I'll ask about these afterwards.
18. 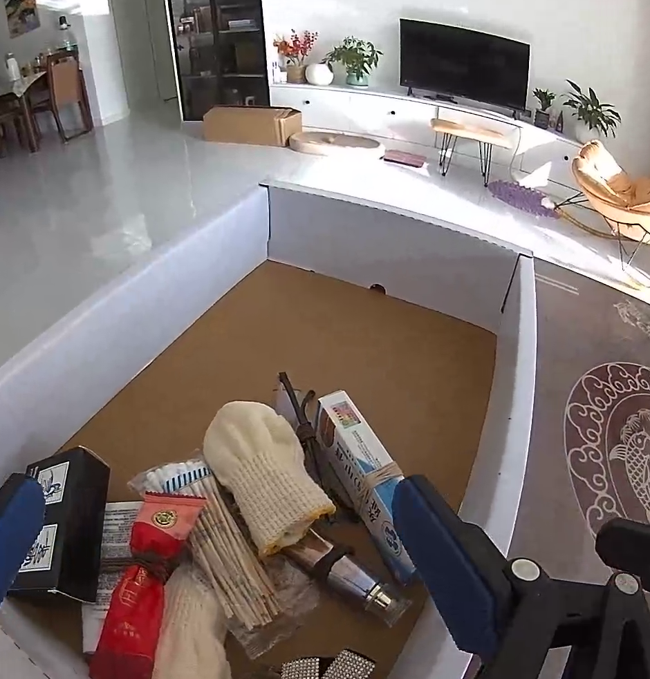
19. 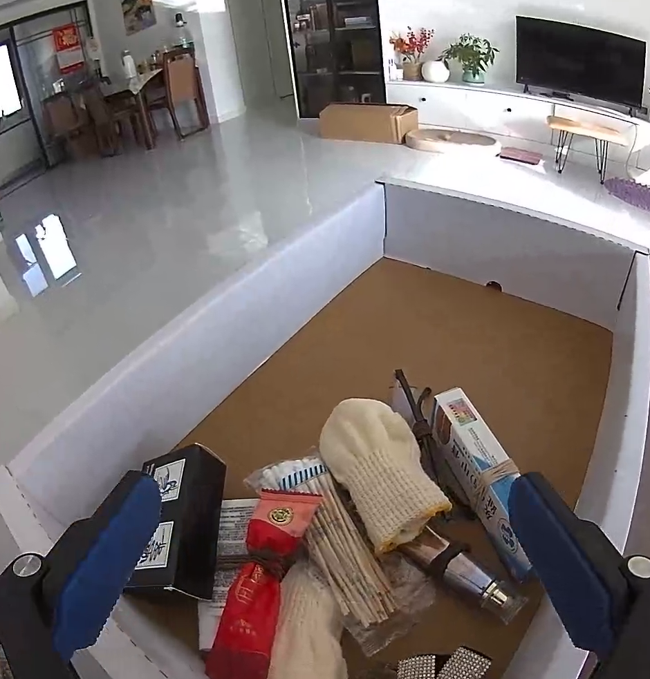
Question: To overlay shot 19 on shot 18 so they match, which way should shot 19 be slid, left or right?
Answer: left

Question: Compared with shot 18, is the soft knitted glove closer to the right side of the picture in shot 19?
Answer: yes

